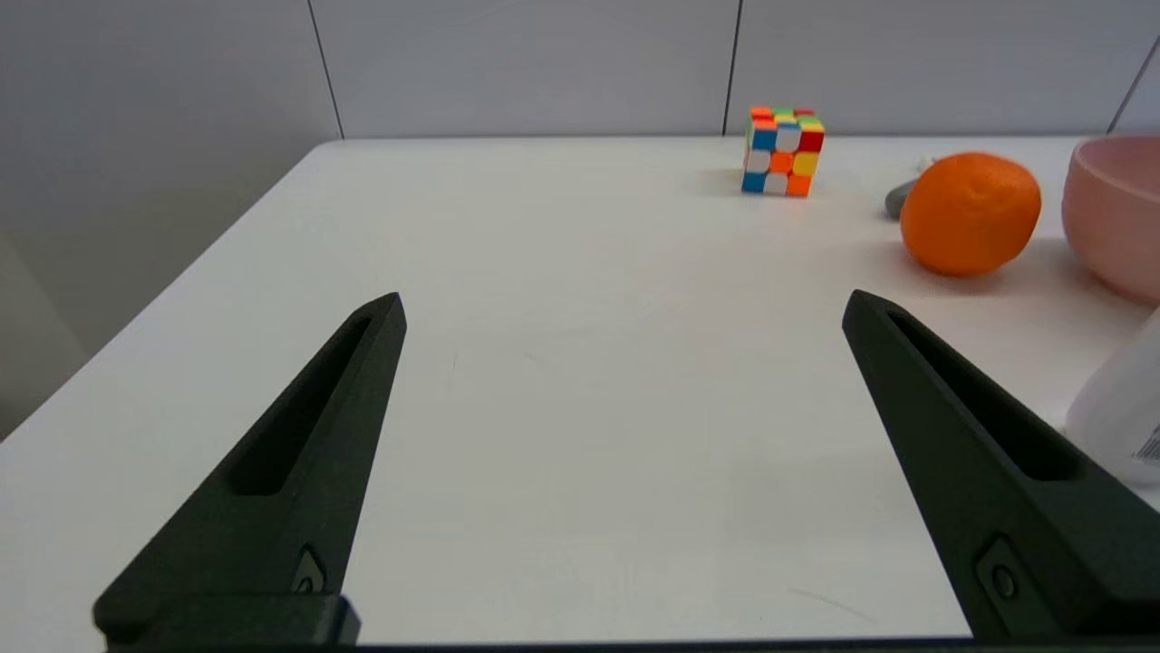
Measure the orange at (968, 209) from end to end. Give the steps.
Actual size ≈ 7.8 cm
Opposite edges: (942, 157), (998, 269)
Size in pixels = √((998 - 942)² + (269 - 157)²) = 125 px
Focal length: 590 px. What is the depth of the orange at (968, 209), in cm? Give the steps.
Depth = focal length · actual size / size in pixels = 590 · 7.8 / 125 = 36.8 cm
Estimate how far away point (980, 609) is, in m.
0.08
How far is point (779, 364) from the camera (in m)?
0.32
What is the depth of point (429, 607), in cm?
21.3
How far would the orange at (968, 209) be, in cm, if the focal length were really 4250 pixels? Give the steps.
Depth = focal length · actual size / size in pixels = 4250 · 7.8 / 125 = 265.2 cm
